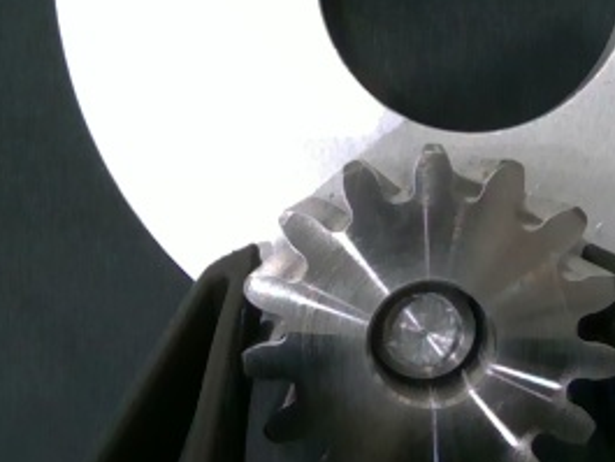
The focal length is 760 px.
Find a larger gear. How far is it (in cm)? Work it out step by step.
Pixel: (425, 286)
Edge pixels: (273, 326), (577, 336)
Size in pixels = sqrt((577 - 273)^2 + (336 - 326)^2) = 304 px
Actual size: about 3.9 cm
Depth = focal length * actual size / size in pixels = 760 * 3.9 / 304 = 9.8 cm
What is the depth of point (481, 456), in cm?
9.6
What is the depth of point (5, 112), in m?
0.133
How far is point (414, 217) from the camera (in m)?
0.095
